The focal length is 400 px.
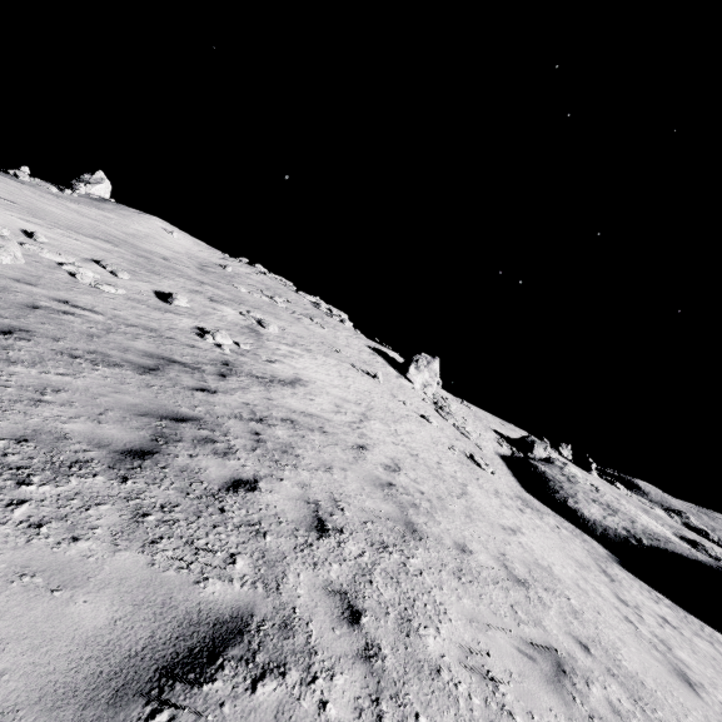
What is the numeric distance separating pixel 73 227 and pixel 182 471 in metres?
19.4

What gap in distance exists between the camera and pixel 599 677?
187 inches

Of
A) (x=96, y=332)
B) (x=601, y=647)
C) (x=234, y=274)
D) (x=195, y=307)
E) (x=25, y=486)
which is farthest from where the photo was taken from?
(x=234, y=274)

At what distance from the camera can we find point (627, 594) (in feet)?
38.1

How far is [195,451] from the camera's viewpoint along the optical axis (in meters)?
5.21

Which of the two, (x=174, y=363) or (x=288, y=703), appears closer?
(x=288, y=703)

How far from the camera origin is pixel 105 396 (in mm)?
5729

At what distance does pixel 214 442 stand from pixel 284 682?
3748 mm

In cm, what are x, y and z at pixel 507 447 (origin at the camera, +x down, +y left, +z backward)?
(795, -1345, -3603)

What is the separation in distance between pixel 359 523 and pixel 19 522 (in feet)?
12.0

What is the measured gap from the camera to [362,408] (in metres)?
16.6

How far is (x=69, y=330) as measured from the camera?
8.25m

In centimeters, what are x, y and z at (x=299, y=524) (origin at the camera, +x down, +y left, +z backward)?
(186, 68, -453)

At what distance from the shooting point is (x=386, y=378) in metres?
28.3

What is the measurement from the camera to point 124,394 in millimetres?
6106

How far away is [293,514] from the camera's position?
4.69 m

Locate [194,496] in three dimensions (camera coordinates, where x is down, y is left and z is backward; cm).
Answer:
(139, 169, -414)

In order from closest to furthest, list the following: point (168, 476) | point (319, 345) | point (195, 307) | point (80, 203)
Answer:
point (168, 476) < point (195, 307) < point (319, 345) < point (80, 203)

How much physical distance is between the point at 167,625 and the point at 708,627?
22.7 meters

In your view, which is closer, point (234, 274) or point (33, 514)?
point (33, 514)

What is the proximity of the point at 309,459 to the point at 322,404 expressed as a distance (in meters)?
6.42

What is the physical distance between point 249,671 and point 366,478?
5.30m

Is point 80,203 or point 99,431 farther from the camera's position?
point 80,203
